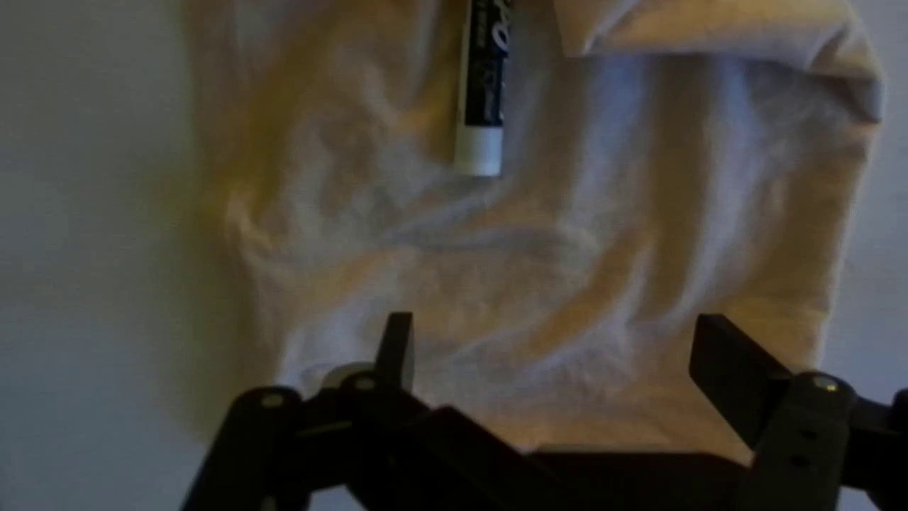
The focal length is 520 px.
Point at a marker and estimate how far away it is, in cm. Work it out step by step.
Pixel: (483, 86)
Opposite edges: (460, 86), (502, 88)
Size in the image = sqrt((502 - 460)^2 + (88 - 86)^2) = 42 px
Actual size ≈ 1.6 cm
Depth = focal length * actual size / size in the image = 520 * 1.6 / 42 = 19.8 cm
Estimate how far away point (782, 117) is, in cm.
20.0
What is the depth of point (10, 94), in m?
0.226
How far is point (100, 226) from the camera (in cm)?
24.2
